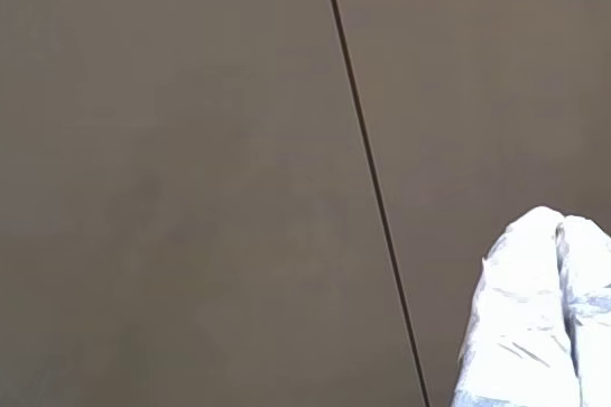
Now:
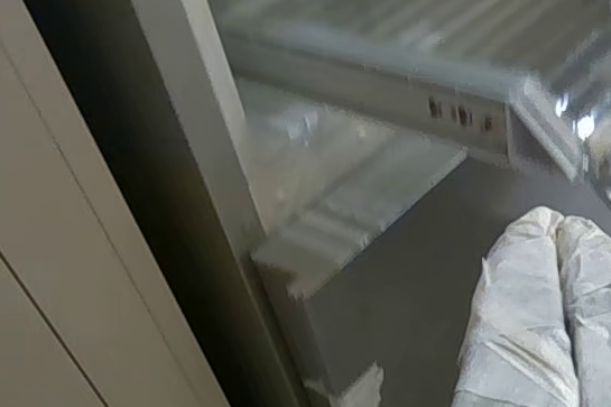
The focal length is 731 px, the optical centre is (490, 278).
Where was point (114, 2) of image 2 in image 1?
out of view
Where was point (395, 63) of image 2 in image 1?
out of view
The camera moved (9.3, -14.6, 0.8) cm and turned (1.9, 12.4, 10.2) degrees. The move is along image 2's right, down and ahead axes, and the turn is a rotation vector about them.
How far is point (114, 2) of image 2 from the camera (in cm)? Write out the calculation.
In image 1: out of view, so can't triangulate
Depth by eye ~ 34.9 cm
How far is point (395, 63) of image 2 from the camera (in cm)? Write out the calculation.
In image 1: out of view, so can't triangulate
Depth by eye ~ 40.2 cm
